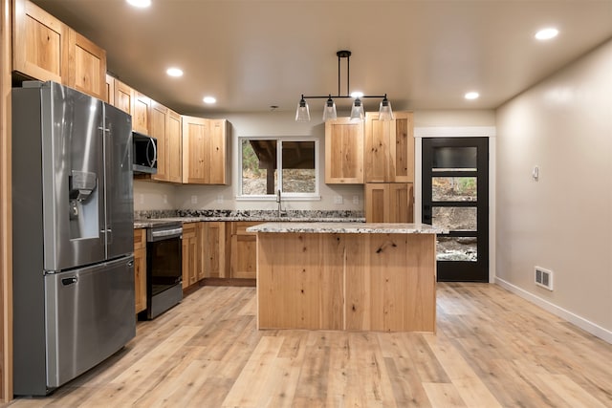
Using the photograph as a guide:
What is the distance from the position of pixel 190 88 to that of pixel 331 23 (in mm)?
2239

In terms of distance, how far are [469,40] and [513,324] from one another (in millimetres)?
2451

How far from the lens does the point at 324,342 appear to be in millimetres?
3143

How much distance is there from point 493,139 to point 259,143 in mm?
3256

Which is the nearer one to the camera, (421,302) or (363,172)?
(421,302)

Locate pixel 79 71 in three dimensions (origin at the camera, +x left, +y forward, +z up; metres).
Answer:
(1.55, 2.79, 0.91)

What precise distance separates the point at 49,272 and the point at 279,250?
1.71 metres

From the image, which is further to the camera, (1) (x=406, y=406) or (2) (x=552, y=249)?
(2) (x=552, y=249)

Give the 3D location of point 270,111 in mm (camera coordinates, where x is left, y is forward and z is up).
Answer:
(506, 5727, 1309)

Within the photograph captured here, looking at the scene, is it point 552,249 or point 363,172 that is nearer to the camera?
point 552,249

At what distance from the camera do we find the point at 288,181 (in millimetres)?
5906

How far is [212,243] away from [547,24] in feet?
13.8

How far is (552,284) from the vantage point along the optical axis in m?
3.96

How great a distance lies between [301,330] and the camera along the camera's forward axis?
3443 mm

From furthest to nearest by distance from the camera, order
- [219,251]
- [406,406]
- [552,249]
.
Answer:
[219,251] > [552,249] > [406,406]

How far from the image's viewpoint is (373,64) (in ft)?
12.4

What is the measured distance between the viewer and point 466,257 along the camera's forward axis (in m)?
5.55

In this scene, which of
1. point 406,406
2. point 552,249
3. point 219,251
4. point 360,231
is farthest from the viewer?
point 219,251

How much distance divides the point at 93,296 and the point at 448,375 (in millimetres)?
2250

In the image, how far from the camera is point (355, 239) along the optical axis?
11.2ft

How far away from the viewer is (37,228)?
224 centimetres

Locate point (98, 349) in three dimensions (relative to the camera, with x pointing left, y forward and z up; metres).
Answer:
(1.30, 2.54, -0.91)

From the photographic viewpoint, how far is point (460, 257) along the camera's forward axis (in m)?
5.55
